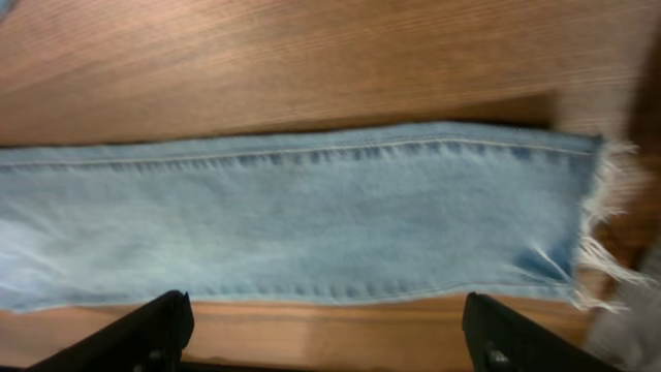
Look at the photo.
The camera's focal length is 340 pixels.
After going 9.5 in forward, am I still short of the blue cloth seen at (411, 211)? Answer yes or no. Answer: no
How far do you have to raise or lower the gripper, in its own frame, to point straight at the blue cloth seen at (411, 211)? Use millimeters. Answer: 40 mm down
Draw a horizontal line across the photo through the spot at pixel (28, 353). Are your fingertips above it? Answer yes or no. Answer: yes
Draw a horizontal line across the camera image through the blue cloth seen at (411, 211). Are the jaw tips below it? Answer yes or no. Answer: yes
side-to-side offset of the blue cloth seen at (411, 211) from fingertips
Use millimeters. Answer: 56 mm right
